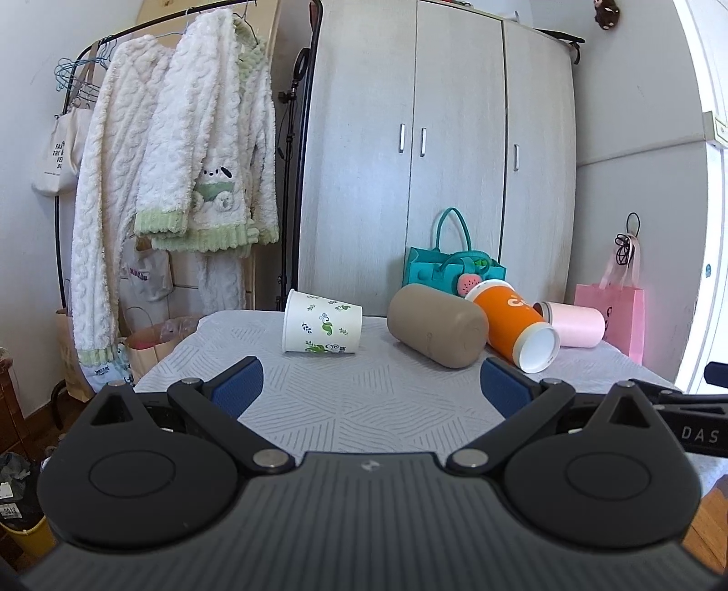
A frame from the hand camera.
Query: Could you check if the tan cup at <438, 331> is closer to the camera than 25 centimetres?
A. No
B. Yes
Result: A. No
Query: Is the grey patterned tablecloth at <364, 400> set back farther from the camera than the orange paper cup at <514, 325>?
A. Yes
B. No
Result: B. No
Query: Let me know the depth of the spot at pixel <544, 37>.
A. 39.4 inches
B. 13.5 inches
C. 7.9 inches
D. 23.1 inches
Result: A. 39.4 inches
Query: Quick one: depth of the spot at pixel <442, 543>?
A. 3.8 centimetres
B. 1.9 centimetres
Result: A. 3.8 centimetres
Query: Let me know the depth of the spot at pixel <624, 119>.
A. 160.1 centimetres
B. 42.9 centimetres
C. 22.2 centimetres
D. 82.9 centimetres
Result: D. 82.9 centimetres
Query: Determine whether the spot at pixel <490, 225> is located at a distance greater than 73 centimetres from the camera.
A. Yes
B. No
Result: A. Yes
